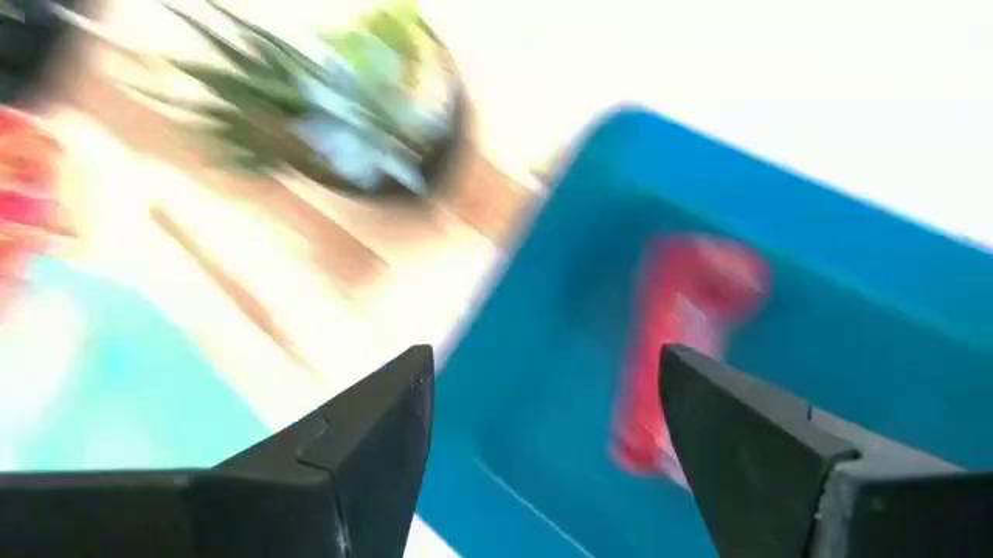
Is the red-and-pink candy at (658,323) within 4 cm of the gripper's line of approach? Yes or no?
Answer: no
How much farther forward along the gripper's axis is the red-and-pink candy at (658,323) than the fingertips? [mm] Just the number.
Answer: 111
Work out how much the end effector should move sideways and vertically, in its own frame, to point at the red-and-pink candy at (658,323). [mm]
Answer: right by 58 / down by 43
